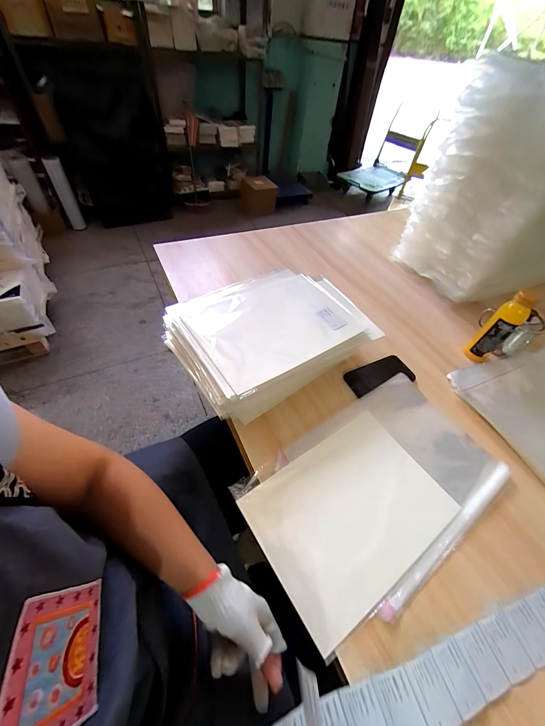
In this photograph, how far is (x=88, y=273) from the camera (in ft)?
6.417

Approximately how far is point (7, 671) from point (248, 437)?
357 mm

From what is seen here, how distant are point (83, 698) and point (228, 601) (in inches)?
6.30

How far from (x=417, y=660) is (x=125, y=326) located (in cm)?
176.3

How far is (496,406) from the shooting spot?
58.7 cm

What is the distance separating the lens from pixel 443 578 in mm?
397

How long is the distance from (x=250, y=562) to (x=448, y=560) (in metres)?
0.303

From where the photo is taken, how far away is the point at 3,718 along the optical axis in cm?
15.6

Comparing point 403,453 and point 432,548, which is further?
point 403,453

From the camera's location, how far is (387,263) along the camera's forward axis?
0.822 m

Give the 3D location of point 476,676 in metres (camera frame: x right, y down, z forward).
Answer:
(0.239, 0.370, 0.335)

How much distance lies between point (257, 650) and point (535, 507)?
0.477 meters

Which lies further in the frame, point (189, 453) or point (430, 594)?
point (189, 453)

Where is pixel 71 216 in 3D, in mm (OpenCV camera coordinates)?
(-1418, -1035, 1998)

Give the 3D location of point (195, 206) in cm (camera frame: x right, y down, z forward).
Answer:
(-60.8, -122.7, 221.6)

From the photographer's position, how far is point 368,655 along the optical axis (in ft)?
1.118

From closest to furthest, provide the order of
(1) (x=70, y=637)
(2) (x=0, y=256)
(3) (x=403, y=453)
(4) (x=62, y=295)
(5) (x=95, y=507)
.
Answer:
1. (1) (x=70, y=637)
2. (5) (x=95, y=507)
3. (3) (x=403, y=453)
4. (2) (x=0, y=256)
5. (4) (x=62, y=295)

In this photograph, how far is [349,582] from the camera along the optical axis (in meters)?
0.386

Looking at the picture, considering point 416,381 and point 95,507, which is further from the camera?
point 416,381

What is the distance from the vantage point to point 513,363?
2.123ft

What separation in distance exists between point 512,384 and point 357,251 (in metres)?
0.522

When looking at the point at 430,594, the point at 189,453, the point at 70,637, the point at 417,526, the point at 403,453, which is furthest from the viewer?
the point at 189,453

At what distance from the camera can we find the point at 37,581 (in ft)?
0.619
